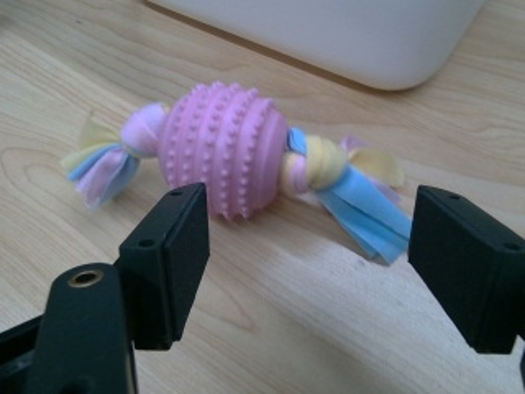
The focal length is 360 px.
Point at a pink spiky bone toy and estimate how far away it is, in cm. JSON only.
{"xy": [223, 143], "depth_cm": 12.8}
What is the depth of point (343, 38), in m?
0.186
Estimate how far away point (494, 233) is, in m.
0.077
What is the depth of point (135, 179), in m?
0.185
